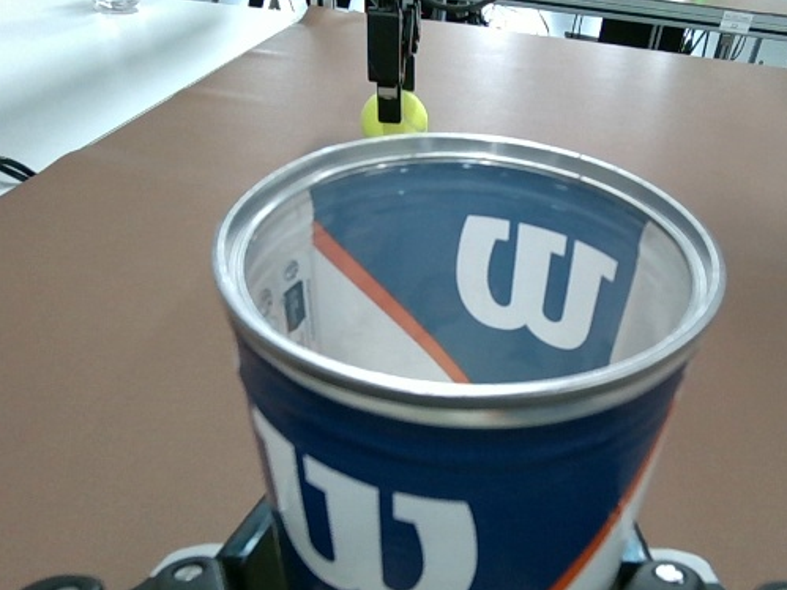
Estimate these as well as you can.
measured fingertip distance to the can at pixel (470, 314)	6.1 cm
